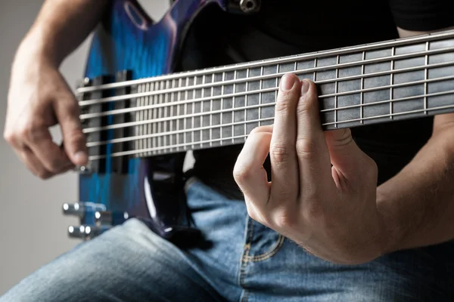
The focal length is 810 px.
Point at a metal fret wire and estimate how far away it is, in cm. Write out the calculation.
Position in the image: (233, 105)
Opposite edges: (231, 142), (235, 70)
Span in the image = √((235 − 231)² + (142 − 70)²) = 72 px
Real span ≈ 6.6 cm
Depth = focal length × real span / span in the image = 810 × 6.6 / 72 = 74.2 cm
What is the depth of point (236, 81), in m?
0.745
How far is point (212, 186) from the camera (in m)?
0.911
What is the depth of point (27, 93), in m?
0.970
